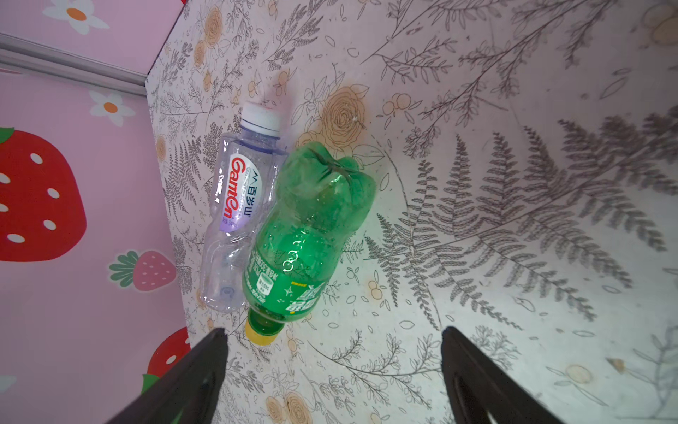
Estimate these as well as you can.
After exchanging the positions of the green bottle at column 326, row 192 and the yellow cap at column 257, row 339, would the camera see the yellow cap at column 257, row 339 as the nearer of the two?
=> Yes
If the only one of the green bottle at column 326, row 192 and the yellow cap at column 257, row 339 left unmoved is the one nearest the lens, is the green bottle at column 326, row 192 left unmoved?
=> Yes
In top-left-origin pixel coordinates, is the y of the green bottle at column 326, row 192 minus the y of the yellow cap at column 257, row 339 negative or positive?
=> Negative
